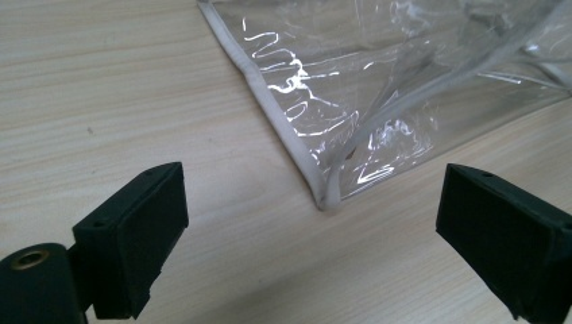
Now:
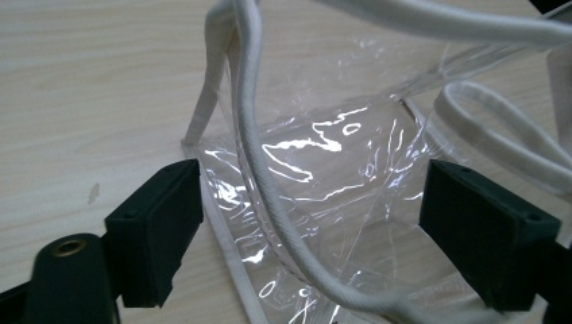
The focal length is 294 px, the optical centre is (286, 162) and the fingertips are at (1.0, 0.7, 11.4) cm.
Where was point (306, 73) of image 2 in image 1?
out of view
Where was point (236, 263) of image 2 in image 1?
[260, 85]
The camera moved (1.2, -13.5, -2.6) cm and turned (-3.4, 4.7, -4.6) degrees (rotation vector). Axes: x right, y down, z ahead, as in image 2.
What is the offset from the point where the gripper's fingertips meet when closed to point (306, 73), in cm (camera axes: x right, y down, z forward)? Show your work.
In image 1: out of view, so can't triangulate
Depth ≈ 31.7 cm
Right of the camera = (x - centre x) × depth / focal length = (306 - 286) × 31.7 / 294 = 2.2 cm
Down from the camera = (y - centre y) × depth / focal length = (73 - 162) × 31.7 / 294 = -9.6 cm
Offset = (right, down, depth) - fingertips = (2.2, -9.6, 31.7) - (1.0, 0.7, 11.4) = (1.2, -10.3, 20.3) cm
Is that point where the fingertips would close? no
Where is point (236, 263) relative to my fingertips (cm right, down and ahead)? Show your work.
In image 1: (260, 85)
Lens distortion: small
Without the rotation = (260, 85) rotated by (3.4, -4.7, 4.6) degrees = (242, 62)
Parallax in y = 62 - 263 = -201 px
Pixels from centre = 62 - 162 = -100 px
Depth = (focal length × move down - pixels from centre × move ahead) / parallax = (294 × (-13.5) - (-100) × (-2.6)) / (-201) = (-3969 - 260) / (-201) = -4229 / (-201) = 21.0 cm
Right of the camera = (x - centre x) × depth / focal length = (236 - 286) × 21.0 / 294 = -3.6 cm
Down from the camera = (y - centre y) × depth / focal length = (263 - 162) × 21.0 / 294 = 7.2 cm
Offset = (right, down, depth) - fingertips = (-3.6, 7.2, 21.0) - (1.0, 0.7, 11.4) = (-4.6, 6.5, 9.6) cm
Is that point where the fingertips would close? no
